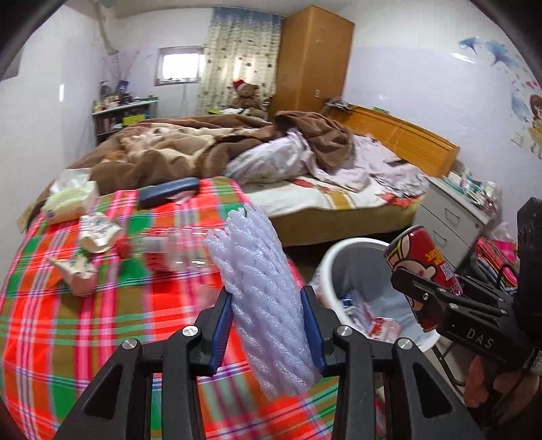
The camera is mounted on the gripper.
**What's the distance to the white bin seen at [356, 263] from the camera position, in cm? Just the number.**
38.6

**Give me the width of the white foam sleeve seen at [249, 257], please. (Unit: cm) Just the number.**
3.4

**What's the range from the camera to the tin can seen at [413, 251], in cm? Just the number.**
14.1

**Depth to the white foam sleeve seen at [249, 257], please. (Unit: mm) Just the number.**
104

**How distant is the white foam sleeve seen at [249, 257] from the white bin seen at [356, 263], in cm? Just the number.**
34.0

